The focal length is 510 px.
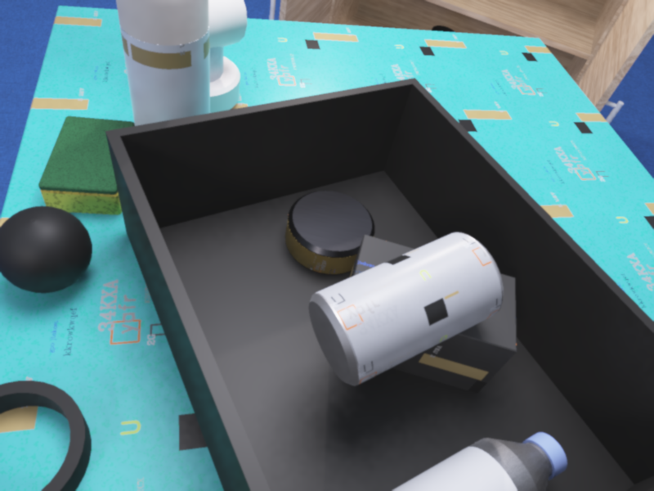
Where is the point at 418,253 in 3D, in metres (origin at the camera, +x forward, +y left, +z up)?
(0.351, -0.063, -0.005)

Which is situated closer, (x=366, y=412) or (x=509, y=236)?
(x=366, y=412)

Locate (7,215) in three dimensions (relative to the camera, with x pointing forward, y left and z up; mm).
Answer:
(476, 297, 28)

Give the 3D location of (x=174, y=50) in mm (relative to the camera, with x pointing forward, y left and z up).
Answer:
(435, 130, 166)

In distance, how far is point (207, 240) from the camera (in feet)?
1.616

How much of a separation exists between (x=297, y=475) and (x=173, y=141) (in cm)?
27.8

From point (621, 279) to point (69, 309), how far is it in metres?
0.551

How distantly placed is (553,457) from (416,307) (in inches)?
6.24

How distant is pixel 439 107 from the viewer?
1.615 feet

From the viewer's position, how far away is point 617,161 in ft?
2.286

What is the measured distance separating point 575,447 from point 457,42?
0.651m

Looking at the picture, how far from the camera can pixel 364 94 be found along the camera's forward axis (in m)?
0.489

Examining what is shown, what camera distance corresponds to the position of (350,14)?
63.64 inches

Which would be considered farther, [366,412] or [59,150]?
[59,150]

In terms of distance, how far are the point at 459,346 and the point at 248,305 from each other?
18.3 centimetres

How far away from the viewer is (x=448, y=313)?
331 millimetres

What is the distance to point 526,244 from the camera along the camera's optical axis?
438mm

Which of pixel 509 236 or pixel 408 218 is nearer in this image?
pixel 509 236

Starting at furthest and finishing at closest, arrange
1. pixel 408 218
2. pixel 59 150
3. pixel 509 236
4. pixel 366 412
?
pixel 408 218 → pixel 59 150 → pixel 509 236 → pixel 366 412

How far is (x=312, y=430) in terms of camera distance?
393mm

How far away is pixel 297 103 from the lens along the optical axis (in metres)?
0.459

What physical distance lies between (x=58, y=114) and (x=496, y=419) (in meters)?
0.550

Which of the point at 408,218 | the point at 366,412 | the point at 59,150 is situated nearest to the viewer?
the point at 366,412
